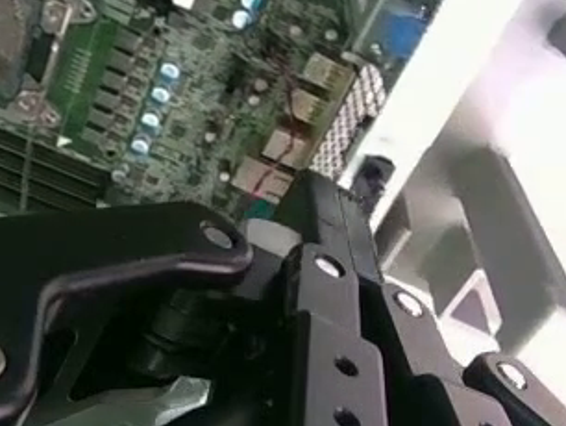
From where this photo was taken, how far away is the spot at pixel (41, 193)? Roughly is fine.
Roughly 38 centimeters from the viewpoint.
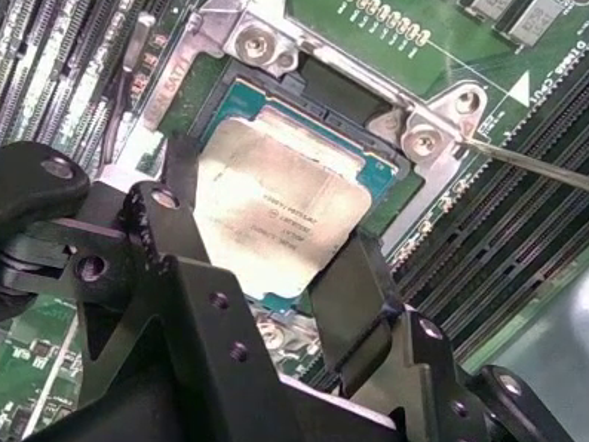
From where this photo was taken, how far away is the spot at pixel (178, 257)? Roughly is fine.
Roughly 9 centimeters from the viewpoint.
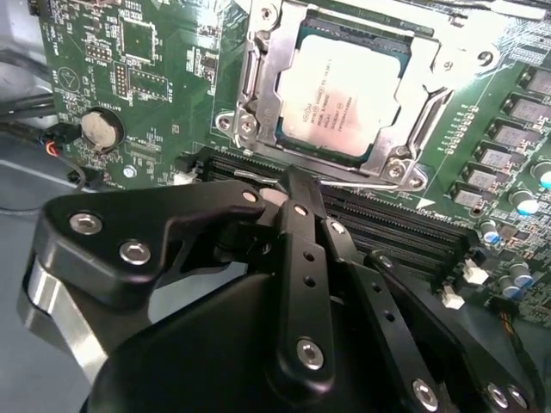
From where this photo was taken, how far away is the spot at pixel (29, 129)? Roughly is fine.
Roughly 22 centimeters from the viewpoint.
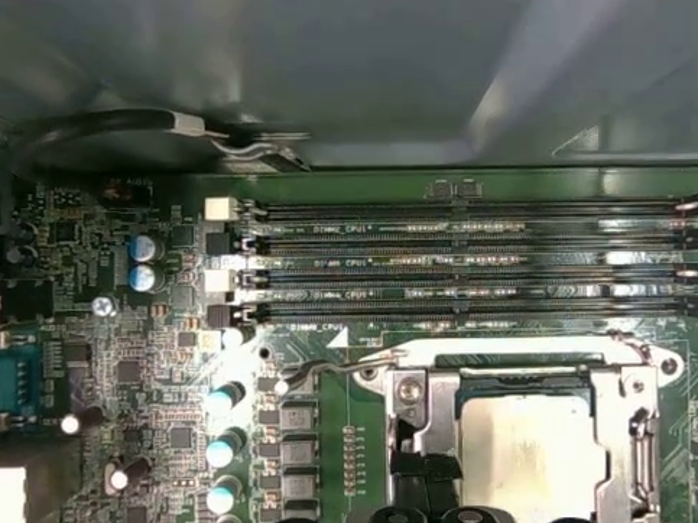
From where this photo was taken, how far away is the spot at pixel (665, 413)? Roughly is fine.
Roughly 17 centimeters from the viewpoint.
